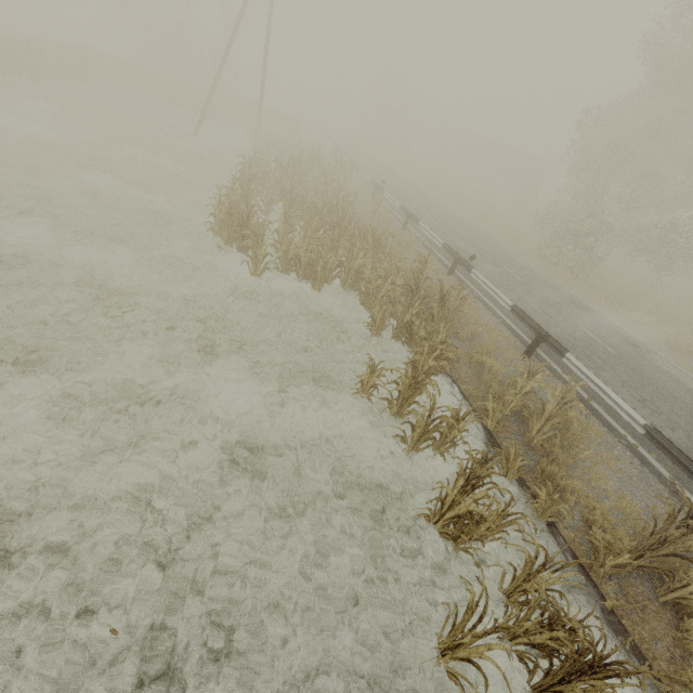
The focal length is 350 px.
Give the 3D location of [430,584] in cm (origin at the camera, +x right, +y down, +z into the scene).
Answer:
(124, 351, 511)

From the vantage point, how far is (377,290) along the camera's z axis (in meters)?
9.99

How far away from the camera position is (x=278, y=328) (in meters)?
8.98

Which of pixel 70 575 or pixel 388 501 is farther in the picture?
pixel 388 501

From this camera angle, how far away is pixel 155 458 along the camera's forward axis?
17.8 feet

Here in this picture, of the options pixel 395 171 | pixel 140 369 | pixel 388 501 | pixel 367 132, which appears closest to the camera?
pixel 388 501

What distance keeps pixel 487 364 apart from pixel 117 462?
776 centimetres

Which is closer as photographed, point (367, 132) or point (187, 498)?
point (187, 498)

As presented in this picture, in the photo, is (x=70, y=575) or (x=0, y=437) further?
(x=0, y=437)

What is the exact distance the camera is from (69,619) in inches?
148

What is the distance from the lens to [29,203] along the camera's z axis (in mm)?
10211

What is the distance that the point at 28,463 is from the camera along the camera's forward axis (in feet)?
15.8

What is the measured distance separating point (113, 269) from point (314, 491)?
769cm

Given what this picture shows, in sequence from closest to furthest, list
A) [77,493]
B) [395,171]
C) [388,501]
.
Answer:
[77,493] → [388,501] → [395,171]

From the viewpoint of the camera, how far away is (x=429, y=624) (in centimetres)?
470

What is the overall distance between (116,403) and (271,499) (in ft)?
10.4

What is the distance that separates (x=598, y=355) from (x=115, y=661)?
1371 centimetres

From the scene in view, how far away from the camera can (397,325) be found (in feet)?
30.5

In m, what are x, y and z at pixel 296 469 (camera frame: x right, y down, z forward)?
(-0.87, 2.12, 5.97)

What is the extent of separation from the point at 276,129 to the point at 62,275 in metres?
23.1

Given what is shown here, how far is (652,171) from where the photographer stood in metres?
19.6

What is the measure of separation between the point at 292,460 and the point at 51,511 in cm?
329

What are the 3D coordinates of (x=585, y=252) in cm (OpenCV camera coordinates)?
(1314, -515, 1906)
